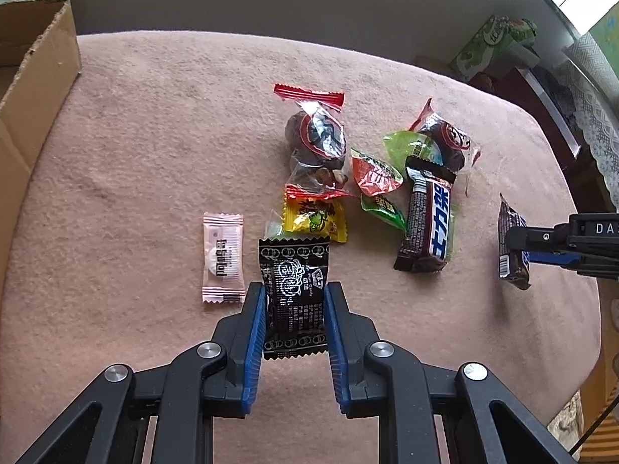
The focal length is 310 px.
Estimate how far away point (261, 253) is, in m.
0.116
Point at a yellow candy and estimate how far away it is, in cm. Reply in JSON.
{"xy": [316, 220], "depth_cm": 17.2}
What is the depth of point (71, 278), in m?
0.130
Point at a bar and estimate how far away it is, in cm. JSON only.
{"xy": [513, 247], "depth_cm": 18.8}
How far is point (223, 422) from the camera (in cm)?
12.5
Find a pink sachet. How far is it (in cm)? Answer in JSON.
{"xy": [223, 260], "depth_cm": 15.6}
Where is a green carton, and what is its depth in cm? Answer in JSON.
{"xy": [492, 41], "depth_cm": 65.3}
